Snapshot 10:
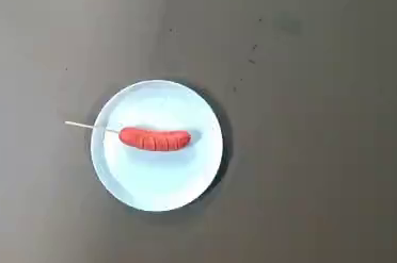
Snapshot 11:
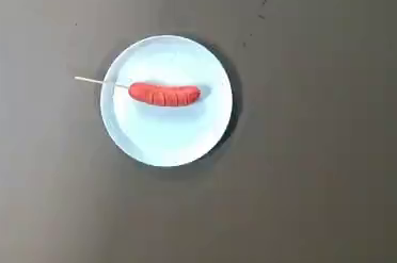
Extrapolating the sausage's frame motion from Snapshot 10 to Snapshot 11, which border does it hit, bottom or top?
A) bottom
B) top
B) top
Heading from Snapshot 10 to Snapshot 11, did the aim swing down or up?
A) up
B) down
B) down
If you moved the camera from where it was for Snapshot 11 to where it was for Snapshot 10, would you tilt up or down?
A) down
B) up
B) up
